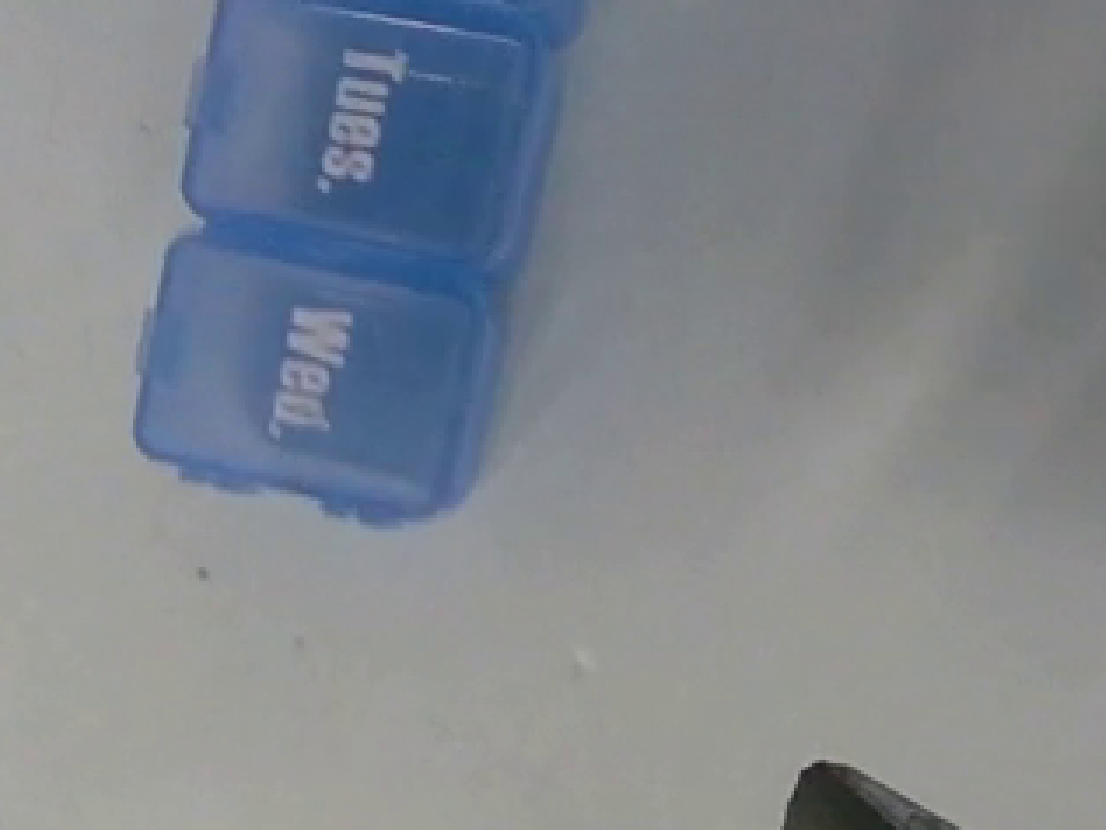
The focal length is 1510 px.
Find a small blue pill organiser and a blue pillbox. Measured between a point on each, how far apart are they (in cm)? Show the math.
Small blue pill organiser: at (313, 397), depth ≈ 17.1 cm
Blue pillbox: at (376, 117), depth ≈ 16.7 cm
Offset in the image plane ≈ 3.1 cm
Depth offset = 17.1 − 16.7 = 0.4 cm
Total distance = √(offset in the image plane² + depth offset²) = √(3.1² + 0.4²) = 3.1 cm
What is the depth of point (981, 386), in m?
0.176
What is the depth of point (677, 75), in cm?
18.1
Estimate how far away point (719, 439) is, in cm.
18.4
